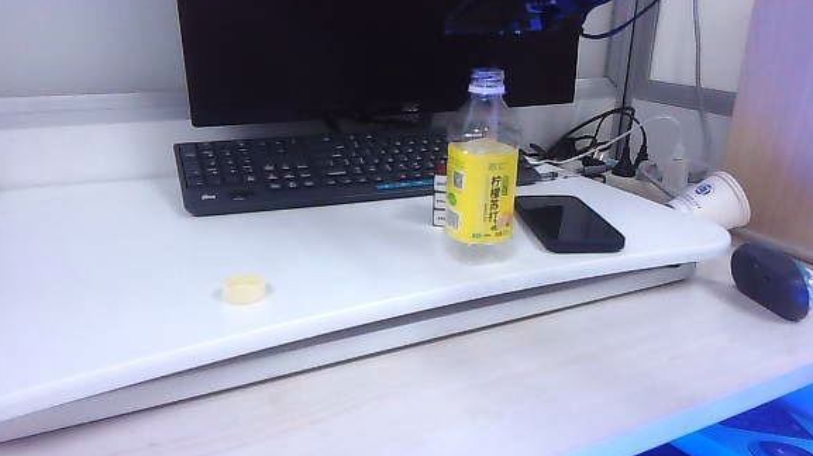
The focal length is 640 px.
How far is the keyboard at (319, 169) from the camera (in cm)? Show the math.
True size ≈ 31.4 cm
Edges: (180, 180), (439, 161)
Apparent size = √((439 - 180)² + (180 - 161)²) = 260 px
Distance from the camera = focal length · true size / apparent size = 640 · 31.4 / 260 = 77.3 cm
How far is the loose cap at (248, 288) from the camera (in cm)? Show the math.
True size ≈ 3.2 cm
Edges: (223, 288), (265, 288)
Apparent size = 265 - 223 = 42 px
Distance from the camera = focal length · true size / apparent size = 640 · 3.2 / 42 = 48.8 cm
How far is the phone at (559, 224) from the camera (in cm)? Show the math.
True size ≈ 9.1 cm
Edges: (524, 224), (610, 224)
Apparent size = 610 - 524 = 86 px
Distance from the camera = focal length · true size / apparent size = 640 · 9.1 / 86 = 67.7 cm
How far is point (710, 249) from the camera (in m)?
0.67
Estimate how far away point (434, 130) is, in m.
0.90
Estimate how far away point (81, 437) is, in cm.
43.6
